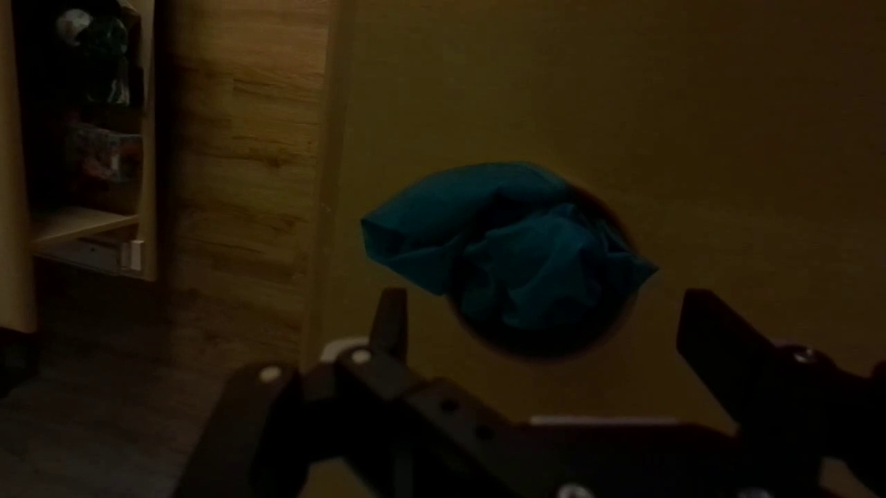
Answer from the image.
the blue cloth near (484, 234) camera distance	10.0 in
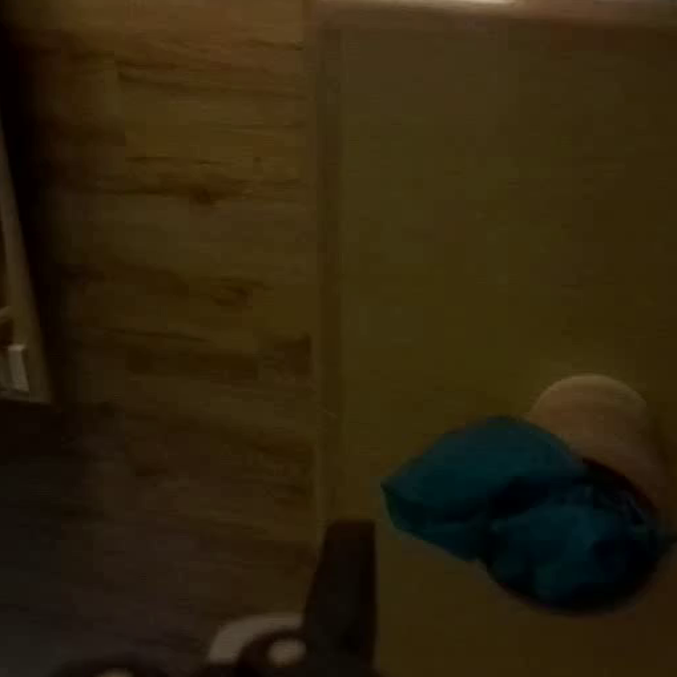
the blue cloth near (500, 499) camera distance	19.3 in
